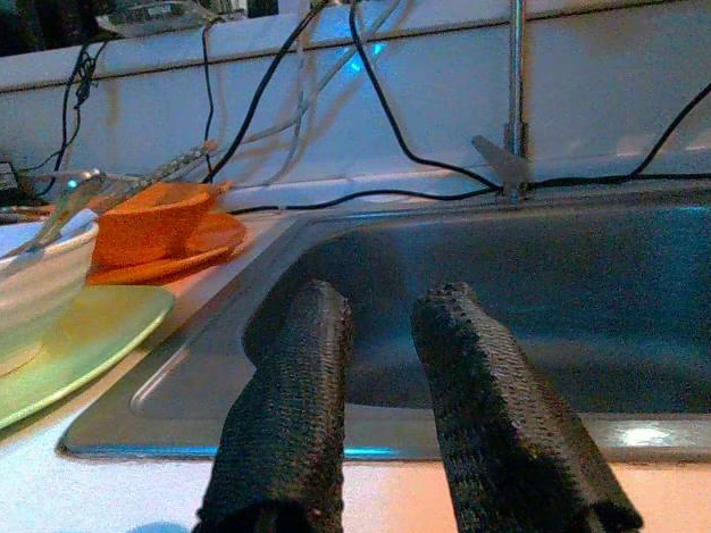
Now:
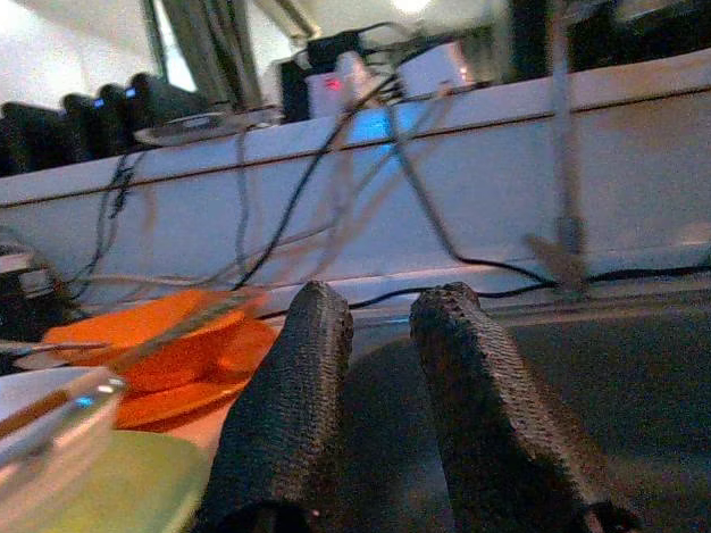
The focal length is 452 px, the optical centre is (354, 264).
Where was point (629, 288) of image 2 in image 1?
[564, 191]
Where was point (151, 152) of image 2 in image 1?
[113, 43]
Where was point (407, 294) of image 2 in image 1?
[368, 196]
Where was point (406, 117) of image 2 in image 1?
[369, 16]
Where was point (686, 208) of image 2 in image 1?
[621, 119]
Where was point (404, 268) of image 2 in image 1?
[364, 170]
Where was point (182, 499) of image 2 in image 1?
[154, 316]
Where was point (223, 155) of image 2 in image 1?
[188, 48]
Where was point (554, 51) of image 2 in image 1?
out of view
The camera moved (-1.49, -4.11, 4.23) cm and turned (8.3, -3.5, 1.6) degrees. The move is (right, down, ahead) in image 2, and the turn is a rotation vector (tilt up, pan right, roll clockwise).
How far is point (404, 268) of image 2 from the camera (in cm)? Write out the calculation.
Same point in image 1: (364, 170)
Lens distortion: small
Corrected for the turn = (364, 170) rotated by (-8.3, 3.5, -1.6) degrees = (390, 236)
Shift in y = 236 − 268 = -32 px
Pixels from centre = 236 − 264 = -28 px
Depth = (focal length × move down − pixels from centre × move ahead) ÷ shift = (452 × (-4.11) − (-28) × 4.23) ÷ (-32) = (-1857.72 − (-118.44)) ÷ (-32) = -1739.28 ÷ (-32) = 54.4 cm
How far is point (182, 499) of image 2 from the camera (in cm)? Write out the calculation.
Same point in image 1: (154, 316)
Lens distortion: small
Corrected for the turn = (154, 316) rotated by (-8.3, 3.5, -1.6) degrees = (184, 387)
Shift in y = 387 − 499 = -112 px
Pixels from centre = 387 − 264 = 123 px
Depth = (focal length × move down − pixels from centre × move ahead) ÷ shift = (452 × (-4.11) − 123 × 4.23) ÷ (-112) = (-1857.72 − 520.29) ÷ (-112) = -2378.01 ÷ (-112) = 21.2 cm
